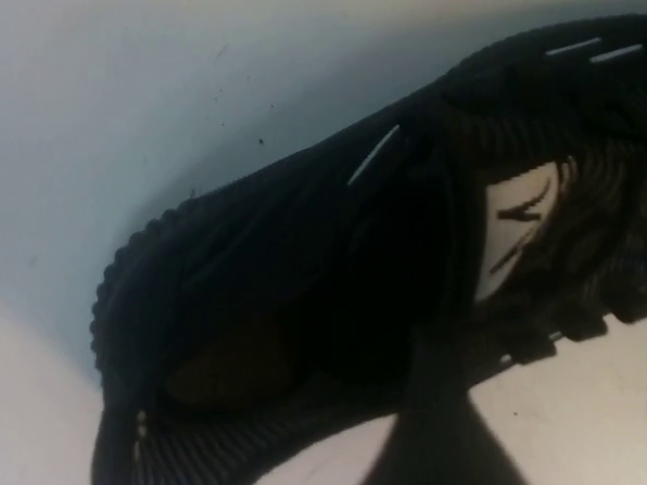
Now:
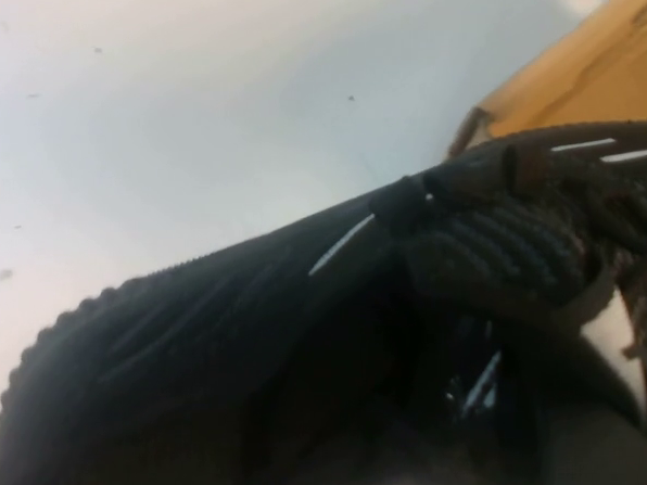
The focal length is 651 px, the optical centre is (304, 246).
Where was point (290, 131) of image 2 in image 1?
out of view
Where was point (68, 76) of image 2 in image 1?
out of view
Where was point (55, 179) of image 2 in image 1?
out of view
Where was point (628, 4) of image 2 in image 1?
out of view
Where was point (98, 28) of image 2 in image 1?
out of view
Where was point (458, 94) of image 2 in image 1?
out of view
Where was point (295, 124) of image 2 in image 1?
out of view
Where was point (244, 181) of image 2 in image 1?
out of view
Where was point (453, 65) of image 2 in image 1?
out of view
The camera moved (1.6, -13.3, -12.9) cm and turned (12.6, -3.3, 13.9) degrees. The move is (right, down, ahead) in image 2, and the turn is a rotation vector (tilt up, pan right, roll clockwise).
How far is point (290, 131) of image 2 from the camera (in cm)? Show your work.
Same point in image 1: out of view, so can't triangulate
Depth by eye ≈ 43.0 cm
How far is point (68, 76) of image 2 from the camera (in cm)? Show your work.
Same point in image 1: out of view, so can't triangulate
Depth by eye ≈ 44.2 cm
